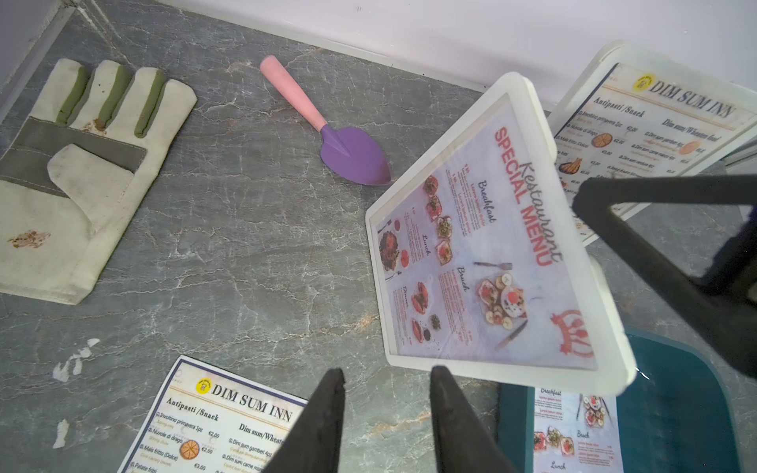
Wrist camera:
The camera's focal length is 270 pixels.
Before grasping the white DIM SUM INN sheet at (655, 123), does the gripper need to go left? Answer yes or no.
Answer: no
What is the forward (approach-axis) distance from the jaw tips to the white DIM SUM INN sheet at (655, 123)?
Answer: 18 centimetres
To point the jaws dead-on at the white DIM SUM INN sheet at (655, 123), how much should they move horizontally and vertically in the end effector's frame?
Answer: right 24 centimetres, up 6 centimetres
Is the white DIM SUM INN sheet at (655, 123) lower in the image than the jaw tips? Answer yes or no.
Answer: no
